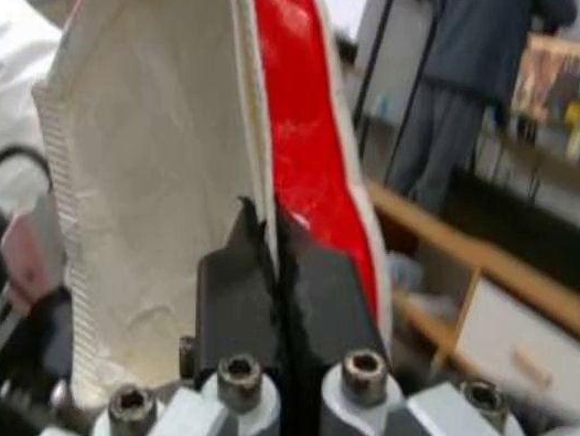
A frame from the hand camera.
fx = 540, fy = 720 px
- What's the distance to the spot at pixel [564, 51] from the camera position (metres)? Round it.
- approximately 3.1 m
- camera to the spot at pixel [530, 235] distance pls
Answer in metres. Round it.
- approximately 1.9 m
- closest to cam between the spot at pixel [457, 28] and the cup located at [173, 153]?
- the cup located at [173, 153]
